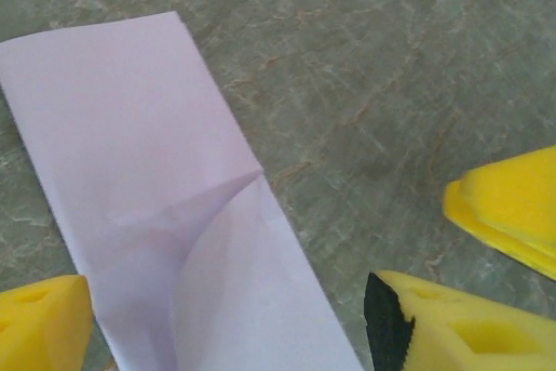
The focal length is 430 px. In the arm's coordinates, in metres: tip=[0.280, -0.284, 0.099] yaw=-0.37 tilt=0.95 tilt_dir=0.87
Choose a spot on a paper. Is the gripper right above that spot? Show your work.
Paper: at (212, 306)
Going straight down, the gripper lands at: (138, 310)
Gap right in the picture ~ 0.031 m
Gap up in the picture ~ 0.002 m
Picture right, in the arm's axes = (cos(yaw), sin(yaw)) = (cos(-0.37), sin(-0.37)) = (0.932, -0.362)
Picture up, in the arm's axes = (-sin(yaw), cos(yaw)) = (0.362, 0.932)
Move = gap right * picture right + gap up * picture up = 0.031 * (0.932, -0.362) + 0.002 * (0.362, 0.932) = (0.030, -0.009) m
Target = tip + move = (0.280, -0.284) + (0.030, -0.009) = (0.310, -0.293) m
Distance to move = sqrt(0.030**2 + (-0.009)**2) = 0.031 m
Lined up (within 0.02 m)? 0.031 >= 0.02, so no
